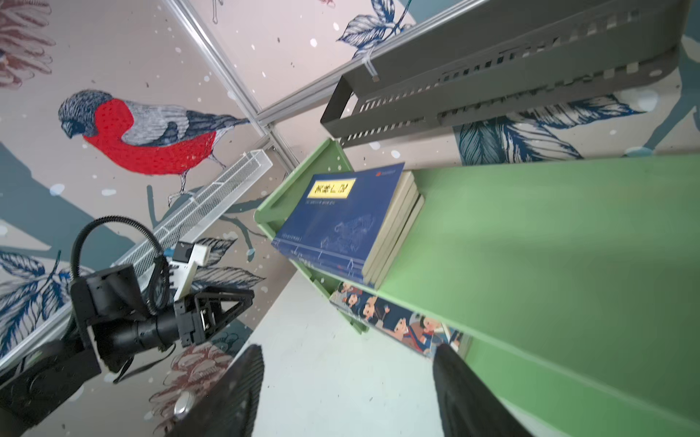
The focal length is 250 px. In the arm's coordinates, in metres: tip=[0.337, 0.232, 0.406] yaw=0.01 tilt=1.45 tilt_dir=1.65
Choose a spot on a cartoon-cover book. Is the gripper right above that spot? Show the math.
Cartoon-cover book: at (419, 331)
Where the gripper would land: below the picture
Offset right in the picture ≈ -0.016 m
Offset up in the picture ≈ 0.142 m
Picture right, in the arm's axes = (cos(yaw), sin(yaw)) = (cos(0.01), sin(0.01)) = (1.000, 0.010)
Picture up, in the arm's axes = (-sin(yaw), cos(yaw)) = (-0.010, 1.000)
Move = offset right × picture right + offset up × picture up = -0.016 × (1.000, 0.010) + 0.142 × (-0.010, 1.000) = (-0.017, 0.142) m
Goal = tip + move = (0.337, 0.232) + (-0.017, 0.142) = (0.320, 0.374) m
Length of the move = √((-0.017)² + 0.142²) = 0.143 m
Lined up (within 0.02 m)? 0.143 ≥ 0.02, so no
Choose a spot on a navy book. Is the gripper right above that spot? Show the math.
Navy book: at (326, 235)
Where the gripper would land: below the picture
Offset right in the picture ≈ -0.068 m
Offset up in the picture ≈ 0.189 m
Picture right, in the arm's axes = (cos(yaw), sin(yaw)) = (cos(0.01), sin(0.01)) = (1.000, 0.010)
Picture up, in the arm's axes = (-sin(yaw), cos(yaw)) = (-0.010, 1.000)
Move = offset right × picture right + offset up × picture up = -0.068 × (1.000, 0.010) + 0.189 × (-0.010, 1.000) = (-0.070, 0.188) m
Goal = tip + move = (0.337, 0.232) + (-0.070, 0.188) = (0.267, 0.420) m
Length of the move = √((-0.070)² + 0.188²) = 0.201 m
Lined up (within 0.02 m)? 0.201 ≥ 0.02, so no
